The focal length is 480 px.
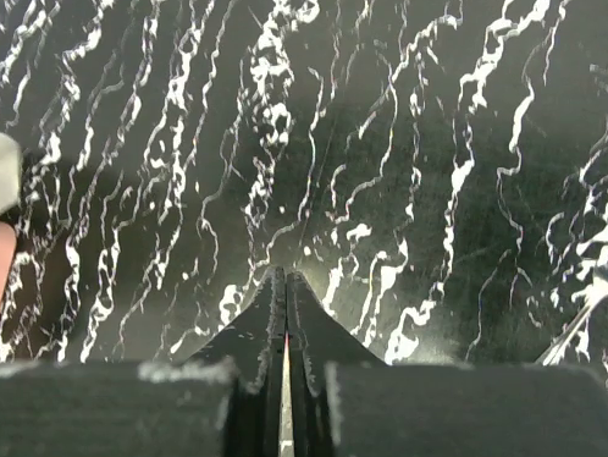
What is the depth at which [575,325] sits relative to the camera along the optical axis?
379 millimetres

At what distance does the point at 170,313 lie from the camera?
50.0 cm

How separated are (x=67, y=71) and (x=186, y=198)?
0.257 m

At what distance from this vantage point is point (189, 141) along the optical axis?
20.43 inches

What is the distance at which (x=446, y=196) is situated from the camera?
1.388 feet

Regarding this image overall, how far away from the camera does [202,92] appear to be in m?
0.522

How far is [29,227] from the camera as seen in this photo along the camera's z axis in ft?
1.908

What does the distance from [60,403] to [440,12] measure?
48.7cm

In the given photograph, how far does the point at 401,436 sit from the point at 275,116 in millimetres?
472

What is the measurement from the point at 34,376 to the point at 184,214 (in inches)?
19.20

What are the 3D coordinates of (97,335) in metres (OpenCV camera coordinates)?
(-0.231, 0.119, 0.528)

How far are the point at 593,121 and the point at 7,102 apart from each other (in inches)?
26.87

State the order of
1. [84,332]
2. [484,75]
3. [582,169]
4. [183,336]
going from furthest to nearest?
1. [84,332]
2. [183,336]
3. [484,75]
4. [582,169]

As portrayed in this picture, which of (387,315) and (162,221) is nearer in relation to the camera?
(387,315)

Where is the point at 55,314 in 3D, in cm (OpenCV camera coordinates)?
(-29.1, 10.1, 55.1)

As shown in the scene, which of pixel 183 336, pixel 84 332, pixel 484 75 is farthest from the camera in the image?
pixel 84 332

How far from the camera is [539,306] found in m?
0.389

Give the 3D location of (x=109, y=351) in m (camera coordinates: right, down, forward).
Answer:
(-0.214, 0.134, 0.520)

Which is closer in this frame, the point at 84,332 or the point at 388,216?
the point at 388,216

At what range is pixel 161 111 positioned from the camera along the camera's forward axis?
21.13 inches

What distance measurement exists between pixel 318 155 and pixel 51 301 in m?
0.359

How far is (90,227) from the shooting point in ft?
1.804

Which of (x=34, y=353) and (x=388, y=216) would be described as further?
(x=34, y=353)
